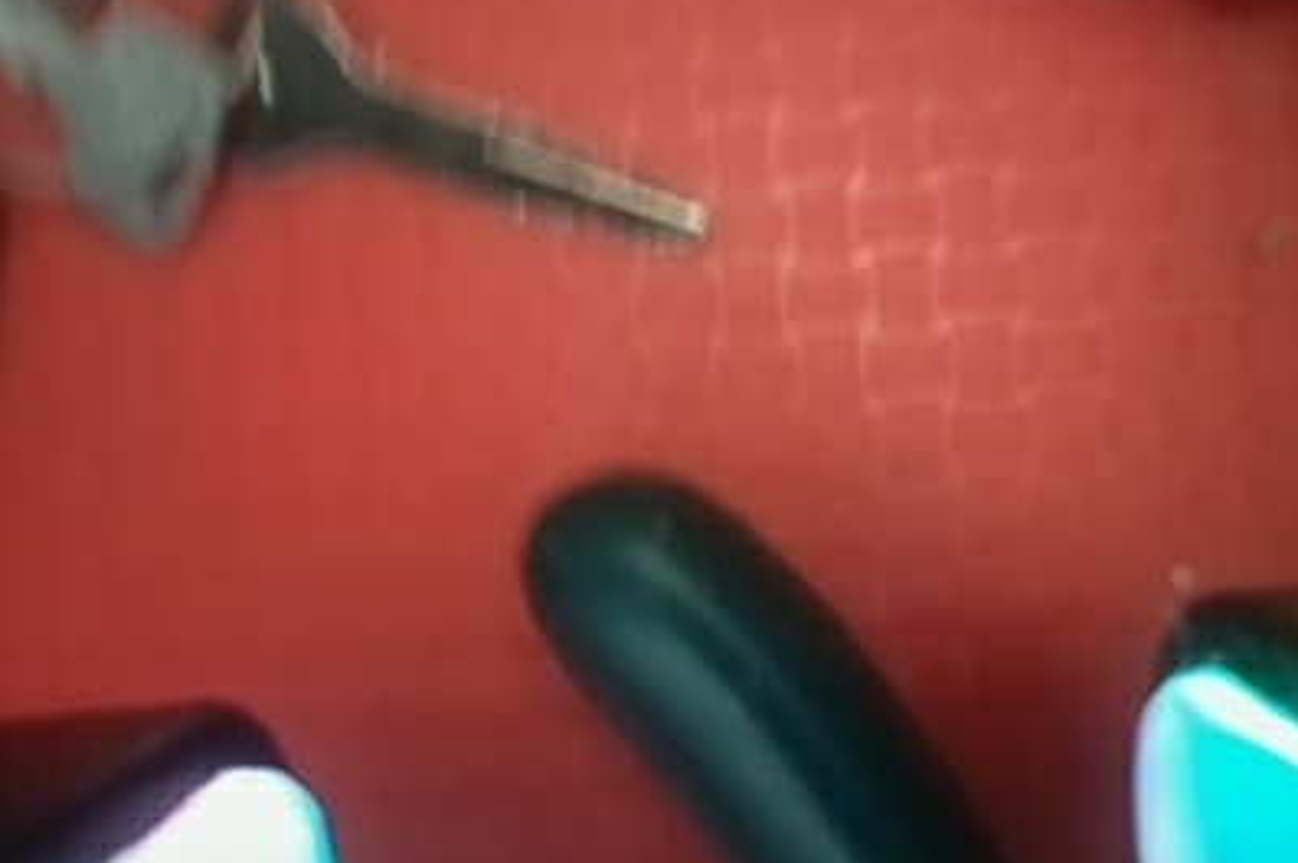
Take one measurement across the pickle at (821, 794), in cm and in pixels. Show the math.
Actual size ≈ 2.1 cm
Edge pixels: (729, 861), (915, 727)
Size in the image = √((915 − 729)² + (861 − 727)²) = 229 px
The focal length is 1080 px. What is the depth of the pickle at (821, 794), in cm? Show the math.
Distance = focal length × actual size / size in the image = 1080 × 2.1 / 229 = 9.9 cm
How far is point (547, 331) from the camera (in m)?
0.118
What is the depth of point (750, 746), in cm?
9.7
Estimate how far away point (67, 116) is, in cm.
12.1
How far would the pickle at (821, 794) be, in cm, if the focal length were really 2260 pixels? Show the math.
Distance = focal length × actual size / size in the image = 2260 × 2.1 / 229 = 20.7 cm
